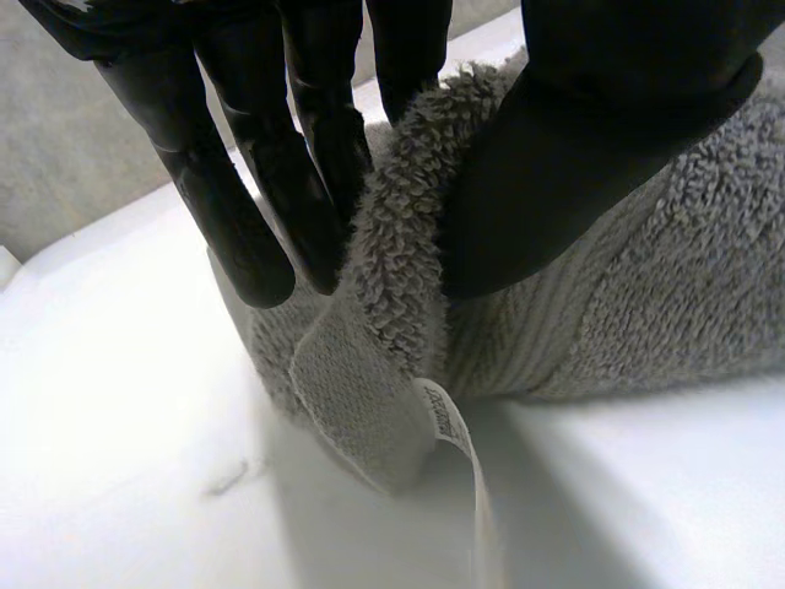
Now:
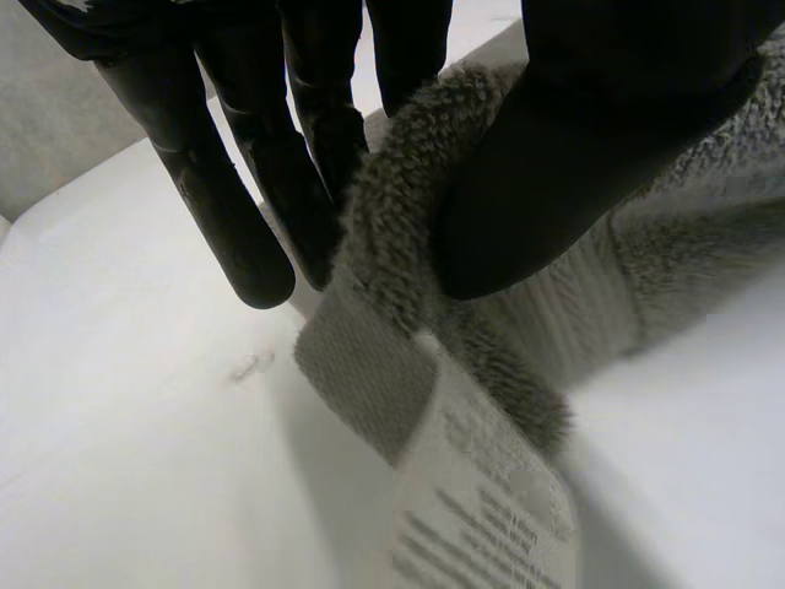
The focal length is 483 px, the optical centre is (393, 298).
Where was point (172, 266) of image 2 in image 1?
[169, 326]
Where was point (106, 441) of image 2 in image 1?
[41, 560]
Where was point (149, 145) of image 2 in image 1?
[171, 191]
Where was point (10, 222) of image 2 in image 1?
[20, 262]
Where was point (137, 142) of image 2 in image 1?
[161, 187]
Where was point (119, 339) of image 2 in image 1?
[93, 412]
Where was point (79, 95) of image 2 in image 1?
[106, 138]
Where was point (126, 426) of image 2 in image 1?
[72, 541]
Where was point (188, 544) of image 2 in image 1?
out of view
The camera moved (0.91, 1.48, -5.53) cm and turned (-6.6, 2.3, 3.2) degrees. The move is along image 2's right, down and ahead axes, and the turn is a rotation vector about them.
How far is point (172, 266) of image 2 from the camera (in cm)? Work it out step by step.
Match in image 1: (169, 326)
Lens distortion: small
Corrected for the turn = (169, 326) rotated by (6.6, -2.3, -3.2) degrees = (146, 284)
Shift in x = 146 - 172 = -26 px
Pixels from centre = 146 - 393 = -247 px
Depth = (focal length * move right - pixels from centre * move ahead) / shift = (483 * 0.91 - (-247) * (-5.53)) / (-26) = (439.53 - 1365.91) / (-26) = -926.38 / (-26) = 35.6 cm
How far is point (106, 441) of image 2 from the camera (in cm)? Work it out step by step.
Match in image 1: (41, 560)
Lens distortion: small
Corrected for the turn = (41, 560) rotated by (6.6, -2.3, -3.2) degrees = (45, 517)
Shift in y = 517 - 441 = 76 px
Pixels from centre = 517 - 298 = 219 px
Depth = (focal length * move down - pixels from centre * move ahead) / shift = (483 * 1.48 - 219 * (-5.53)) / 76 = (714.84 - (-1211.07)) / 76 = 1925.91 / 76 = 25.3 cm
